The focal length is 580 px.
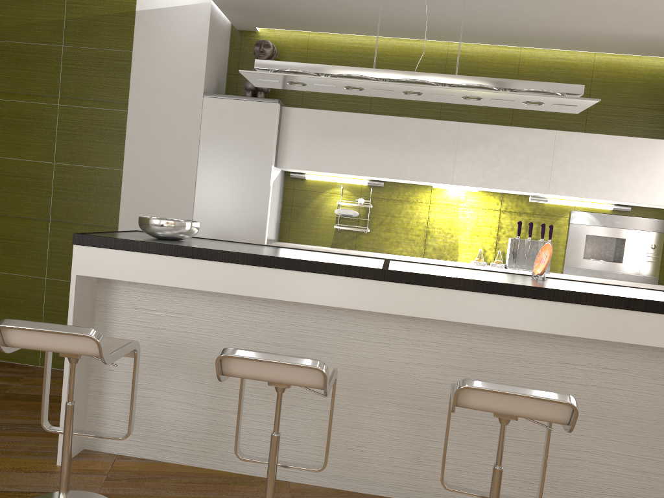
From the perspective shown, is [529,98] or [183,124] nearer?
[529,98]

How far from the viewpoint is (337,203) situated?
4.32m

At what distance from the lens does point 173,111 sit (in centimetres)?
401

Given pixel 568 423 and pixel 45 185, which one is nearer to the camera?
pixel 568 423

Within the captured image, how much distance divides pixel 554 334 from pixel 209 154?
2537 mm

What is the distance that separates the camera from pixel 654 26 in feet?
11.3

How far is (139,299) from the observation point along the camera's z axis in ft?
9.57

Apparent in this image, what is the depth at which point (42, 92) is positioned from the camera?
13.5ft

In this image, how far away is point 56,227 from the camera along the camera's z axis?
13.6 feet

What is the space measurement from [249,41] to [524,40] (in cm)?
201

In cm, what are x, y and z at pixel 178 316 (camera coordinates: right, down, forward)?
(-77, 34, 290)

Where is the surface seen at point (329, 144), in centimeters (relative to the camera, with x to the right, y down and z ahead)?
(-2, -74, 404)

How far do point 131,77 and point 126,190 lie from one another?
79 cm

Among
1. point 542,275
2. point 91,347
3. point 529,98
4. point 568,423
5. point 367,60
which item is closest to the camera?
point 568,423

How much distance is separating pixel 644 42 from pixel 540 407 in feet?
9.61

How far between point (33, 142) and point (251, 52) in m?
1.72

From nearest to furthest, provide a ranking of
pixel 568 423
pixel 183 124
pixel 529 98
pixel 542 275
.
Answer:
pixel 568 423 < pixel 529 98 < pixel 542 275 < pixel 183 124

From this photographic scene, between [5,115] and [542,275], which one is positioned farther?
[5,115]

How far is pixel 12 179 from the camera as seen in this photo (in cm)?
418

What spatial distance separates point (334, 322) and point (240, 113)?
6.08ft

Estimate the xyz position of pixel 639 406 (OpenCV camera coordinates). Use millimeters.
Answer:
(1428, 730, 2668)

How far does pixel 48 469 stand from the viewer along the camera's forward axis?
9.02 ft

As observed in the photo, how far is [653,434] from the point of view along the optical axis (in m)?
2.67
